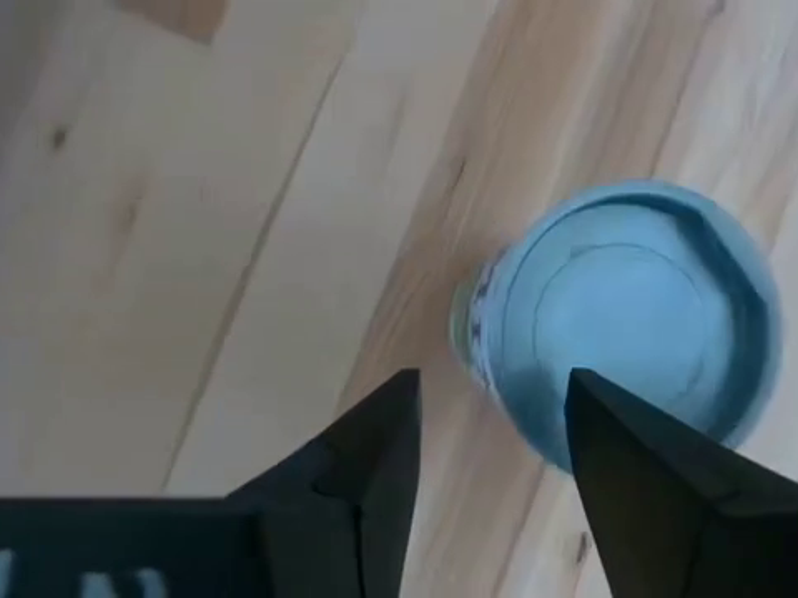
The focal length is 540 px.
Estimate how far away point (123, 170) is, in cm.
18.6
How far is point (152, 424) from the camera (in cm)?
18.6
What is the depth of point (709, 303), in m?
0.120
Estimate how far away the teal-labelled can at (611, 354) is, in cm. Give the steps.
Actual span ~ 6.4 cm
Opposite edges: (519, 429), (752, 241)
Span in pixels = sqrt((752 - 519)**2 + (429 - 241)**2) = 299 px
Depth = focal length * actual span / span in pixels = 540 * 6.4 / 299 = 11.6 cm
